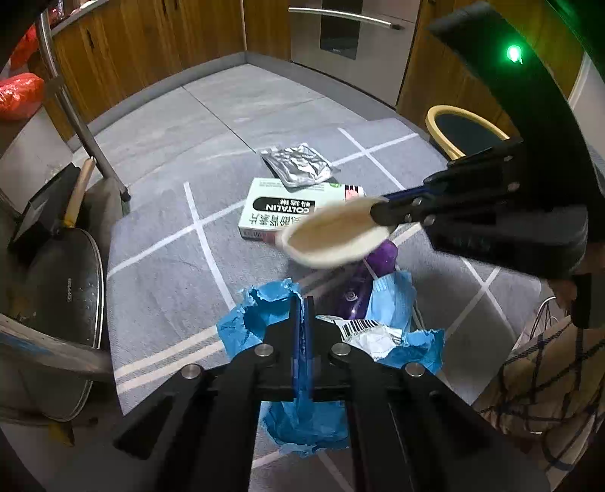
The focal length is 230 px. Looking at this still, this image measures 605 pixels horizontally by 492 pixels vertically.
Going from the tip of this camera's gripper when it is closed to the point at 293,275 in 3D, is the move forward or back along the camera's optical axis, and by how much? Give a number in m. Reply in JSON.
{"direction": "forward", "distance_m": 0.091}

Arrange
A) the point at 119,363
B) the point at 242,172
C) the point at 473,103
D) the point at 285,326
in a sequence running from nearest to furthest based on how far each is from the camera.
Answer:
the point at 285,326 < the point at 119,363 < the point at 242,172 < the point at 473,103

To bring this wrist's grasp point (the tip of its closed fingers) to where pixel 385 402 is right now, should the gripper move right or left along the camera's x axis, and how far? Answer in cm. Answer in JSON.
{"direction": "right", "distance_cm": 2.4}

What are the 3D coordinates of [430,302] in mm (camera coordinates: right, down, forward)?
(134, 55, 207)

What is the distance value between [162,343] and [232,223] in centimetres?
14.8

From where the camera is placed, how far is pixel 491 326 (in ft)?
0.61

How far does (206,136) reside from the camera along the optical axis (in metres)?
0.70

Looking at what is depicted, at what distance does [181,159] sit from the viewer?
0.65 meters

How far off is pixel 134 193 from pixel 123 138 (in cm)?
49.1

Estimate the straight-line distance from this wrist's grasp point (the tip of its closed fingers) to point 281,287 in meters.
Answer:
0.02

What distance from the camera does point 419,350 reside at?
111mm

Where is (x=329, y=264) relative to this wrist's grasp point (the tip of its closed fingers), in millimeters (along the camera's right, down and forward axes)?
(18, -25, 11)

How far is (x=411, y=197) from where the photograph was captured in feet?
0.45

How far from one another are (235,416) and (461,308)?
0.811 feet

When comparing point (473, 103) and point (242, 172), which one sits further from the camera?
point (473, 103)

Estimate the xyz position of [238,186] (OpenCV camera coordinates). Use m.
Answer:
(-0.075, -0.076, 0.274)

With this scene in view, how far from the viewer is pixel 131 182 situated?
61.1cm

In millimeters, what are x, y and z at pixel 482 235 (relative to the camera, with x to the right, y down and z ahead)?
(76, -6, 75)

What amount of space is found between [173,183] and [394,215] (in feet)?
2.12

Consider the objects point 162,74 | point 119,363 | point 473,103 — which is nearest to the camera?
point 119,363

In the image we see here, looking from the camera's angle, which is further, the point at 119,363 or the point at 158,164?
the point at 158,164

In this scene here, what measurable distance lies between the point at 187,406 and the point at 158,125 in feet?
3.61

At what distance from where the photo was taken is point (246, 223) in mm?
227

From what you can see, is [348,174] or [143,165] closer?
[348,174]

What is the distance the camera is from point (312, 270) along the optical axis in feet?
0.74

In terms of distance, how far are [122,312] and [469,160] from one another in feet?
1.13

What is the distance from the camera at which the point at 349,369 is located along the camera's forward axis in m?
0.07
